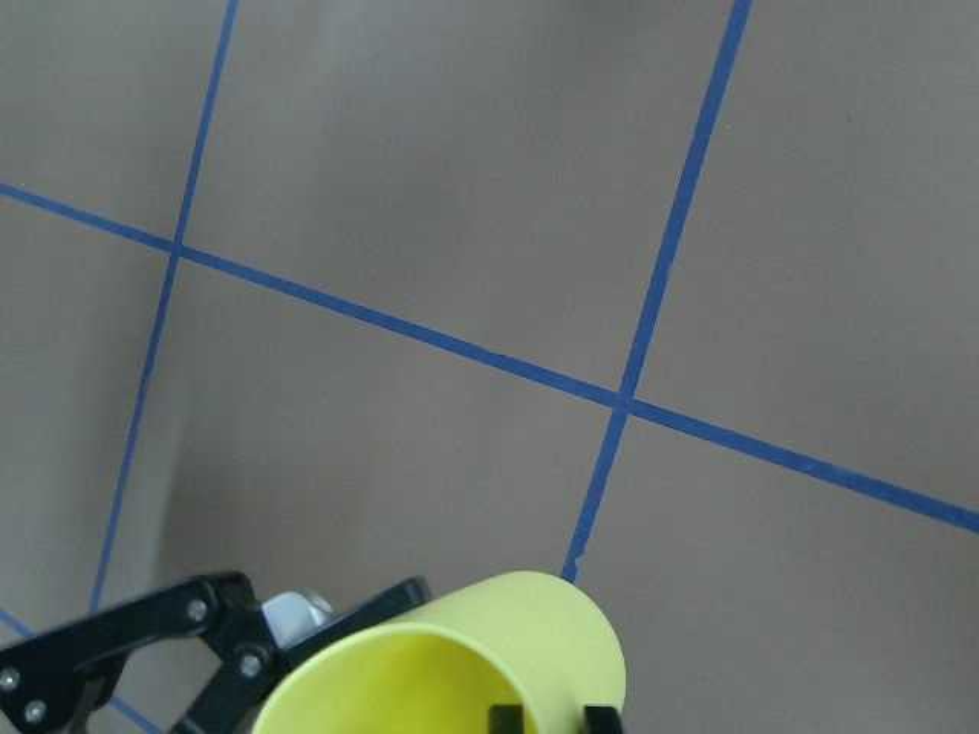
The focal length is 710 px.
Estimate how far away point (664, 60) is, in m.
0.421
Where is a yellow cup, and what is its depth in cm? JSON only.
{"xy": [514, 638], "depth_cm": 16.9}
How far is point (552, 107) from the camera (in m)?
0.451
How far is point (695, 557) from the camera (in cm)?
41.4
